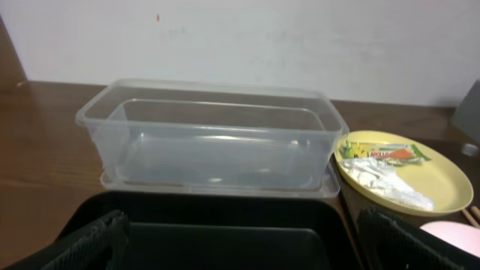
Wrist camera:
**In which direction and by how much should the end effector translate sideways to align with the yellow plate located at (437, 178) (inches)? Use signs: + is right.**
+11.7

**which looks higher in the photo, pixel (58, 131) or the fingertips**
pixel (58, 131)

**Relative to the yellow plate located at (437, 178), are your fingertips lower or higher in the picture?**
lower

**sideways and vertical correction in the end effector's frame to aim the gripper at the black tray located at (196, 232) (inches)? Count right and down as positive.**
-2.0, +5.6

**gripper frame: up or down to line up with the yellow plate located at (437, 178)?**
down

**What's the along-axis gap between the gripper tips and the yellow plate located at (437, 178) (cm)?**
22.8

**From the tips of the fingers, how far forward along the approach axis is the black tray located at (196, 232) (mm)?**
125

